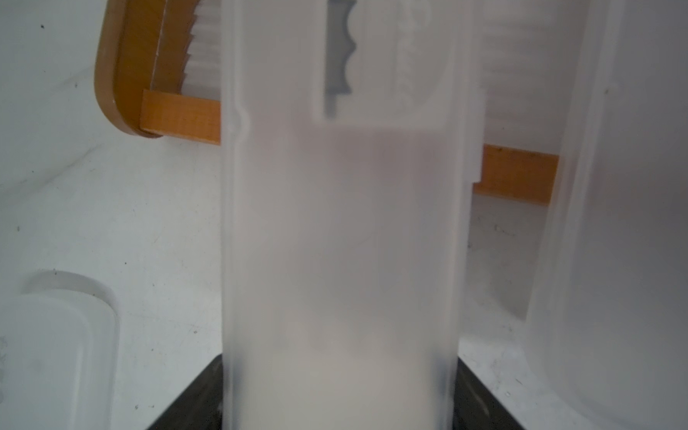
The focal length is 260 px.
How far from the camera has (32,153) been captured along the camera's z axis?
0.171m

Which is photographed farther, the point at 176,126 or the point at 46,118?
the point at 46,118

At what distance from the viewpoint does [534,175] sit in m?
0.115

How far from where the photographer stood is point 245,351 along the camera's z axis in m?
0.066

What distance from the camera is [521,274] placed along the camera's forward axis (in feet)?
0.439

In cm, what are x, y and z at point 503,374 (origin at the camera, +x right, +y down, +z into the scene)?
(8.1, 7.6, 13.2)

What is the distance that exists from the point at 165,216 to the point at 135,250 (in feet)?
0.092

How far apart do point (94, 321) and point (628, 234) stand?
0.305 meters

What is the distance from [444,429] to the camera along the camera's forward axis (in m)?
0.073

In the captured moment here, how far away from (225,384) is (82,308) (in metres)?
0.154

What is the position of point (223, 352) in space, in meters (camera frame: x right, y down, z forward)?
(-0.039, 0.042, 0.082)

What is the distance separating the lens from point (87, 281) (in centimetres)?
16.2

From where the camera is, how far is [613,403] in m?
0.126

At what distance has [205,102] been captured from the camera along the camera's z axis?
0.132 metres

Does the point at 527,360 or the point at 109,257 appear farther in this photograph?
the point at 109,257

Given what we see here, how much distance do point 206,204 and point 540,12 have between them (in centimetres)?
20.0

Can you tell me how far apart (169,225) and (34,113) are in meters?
0.126

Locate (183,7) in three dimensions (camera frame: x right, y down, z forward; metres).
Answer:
(-0.091, -0.110, 0.147)

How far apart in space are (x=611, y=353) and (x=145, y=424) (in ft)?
0.851

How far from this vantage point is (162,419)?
6.3cm
